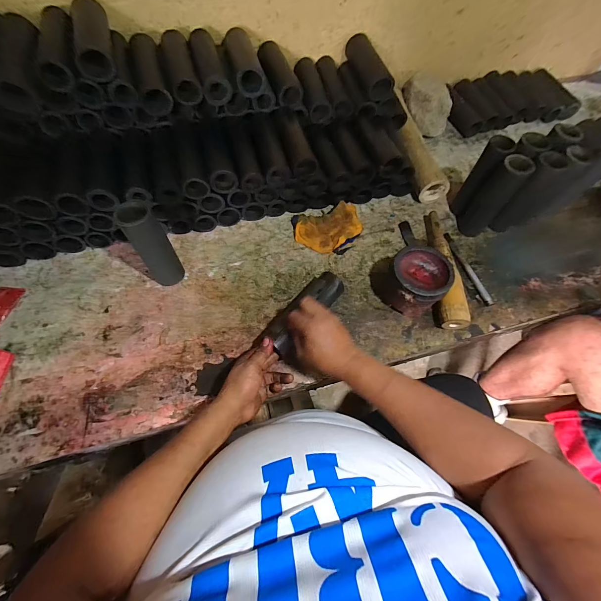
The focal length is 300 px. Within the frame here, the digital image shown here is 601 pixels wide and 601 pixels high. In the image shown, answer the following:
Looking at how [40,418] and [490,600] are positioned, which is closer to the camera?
[490,600]

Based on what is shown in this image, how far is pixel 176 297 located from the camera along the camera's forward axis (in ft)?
1.954

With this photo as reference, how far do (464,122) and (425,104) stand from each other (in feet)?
0.503

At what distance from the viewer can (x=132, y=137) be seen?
0.617 metres

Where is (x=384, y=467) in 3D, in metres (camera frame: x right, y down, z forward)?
(0.089, 0.179, 0.324)

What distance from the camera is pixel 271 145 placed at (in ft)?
2.020

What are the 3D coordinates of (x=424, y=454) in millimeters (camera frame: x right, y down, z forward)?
(153, 191, 374)

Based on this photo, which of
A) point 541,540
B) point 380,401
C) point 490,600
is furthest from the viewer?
point 380,401

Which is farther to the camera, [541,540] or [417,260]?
[417,260]

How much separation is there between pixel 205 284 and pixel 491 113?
0.917 m

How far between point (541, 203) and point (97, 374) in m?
0.991

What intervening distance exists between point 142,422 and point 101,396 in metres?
0.086

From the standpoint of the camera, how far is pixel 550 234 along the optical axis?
73.6cm

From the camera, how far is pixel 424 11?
0.744 m

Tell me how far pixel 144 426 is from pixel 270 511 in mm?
303

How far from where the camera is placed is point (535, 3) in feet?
2.663

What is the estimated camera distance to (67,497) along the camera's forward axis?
0.842m

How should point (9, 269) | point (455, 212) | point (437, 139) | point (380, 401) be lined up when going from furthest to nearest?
point (437, 139) → point (455, 212) → point (9, 269) → point (380, 401)

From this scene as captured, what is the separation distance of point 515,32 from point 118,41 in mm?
1036

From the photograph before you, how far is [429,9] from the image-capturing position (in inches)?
29.32

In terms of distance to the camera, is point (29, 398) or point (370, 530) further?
point (29, 398)

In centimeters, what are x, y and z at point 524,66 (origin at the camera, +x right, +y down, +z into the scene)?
(69.5, -72.7, 93.5)

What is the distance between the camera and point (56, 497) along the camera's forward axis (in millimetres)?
831
